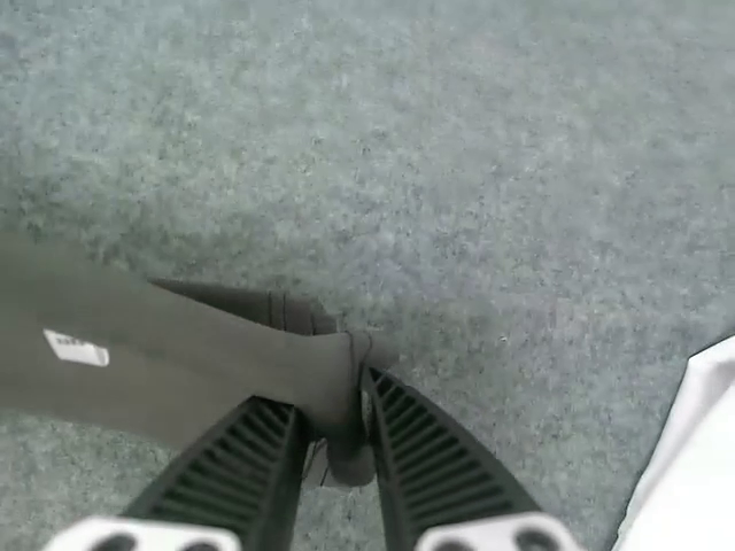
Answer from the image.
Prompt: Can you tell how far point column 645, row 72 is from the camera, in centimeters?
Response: approx. 34.9 cm

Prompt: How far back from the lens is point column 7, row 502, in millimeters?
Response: approx. 202 mm

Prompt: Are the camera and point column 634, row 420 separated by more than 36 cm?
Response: no

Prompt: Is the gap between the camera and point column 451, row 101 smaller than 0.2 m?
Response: no

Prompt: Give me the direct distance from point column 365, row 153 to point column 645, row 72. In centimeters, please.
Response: approx. 21.0 cm

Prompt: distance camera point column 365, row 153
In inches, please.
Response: approx. 11.2 in

